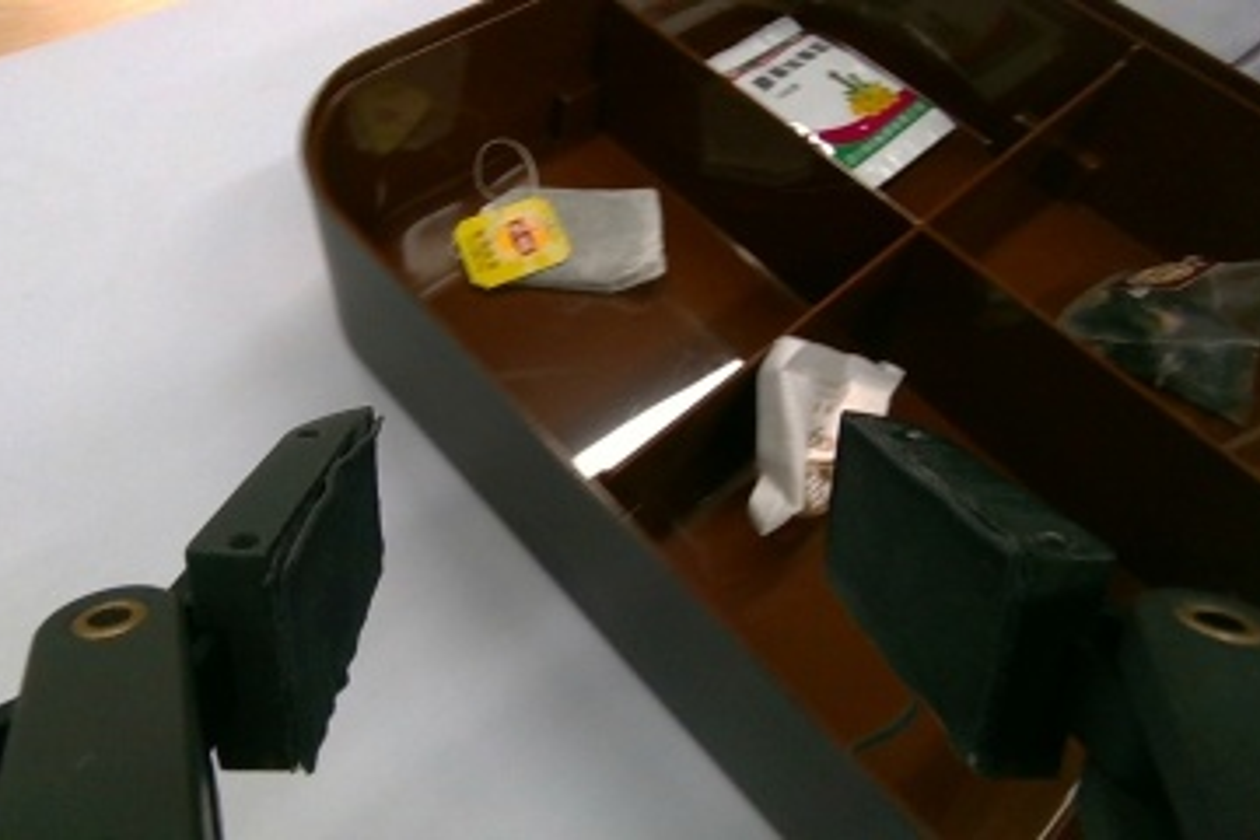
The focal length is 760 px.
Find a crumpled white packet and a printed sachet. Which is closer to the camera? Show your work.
Crumpled white packet: pixel (813, 421), depth ≈ 17.8 cm
Printed sachet: pixel (841, 96), depth ≈ 28.6 cm
Depths: 17.8 < 28.6
Closer: crumpled white packet
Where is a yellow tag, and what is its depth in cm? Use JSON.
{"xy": [512, 243], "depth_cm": 23.8}
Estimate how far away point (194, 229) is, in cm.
24.3
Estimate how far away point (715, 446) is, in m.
0.199
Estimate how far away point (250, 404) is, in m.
0.215
